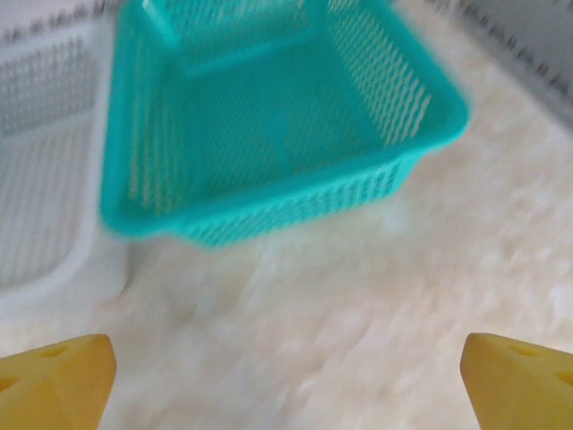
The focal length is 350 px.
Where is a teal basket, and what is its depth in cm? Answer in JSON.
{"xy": [263, 116], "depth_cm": 40.3}
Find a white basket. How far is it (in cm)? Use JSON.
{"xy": [55, 194], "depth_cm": 39.9}
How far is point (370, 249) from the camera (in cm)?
30.1
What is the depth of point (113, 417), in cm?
27.1
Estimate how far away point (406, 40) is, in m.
0.269
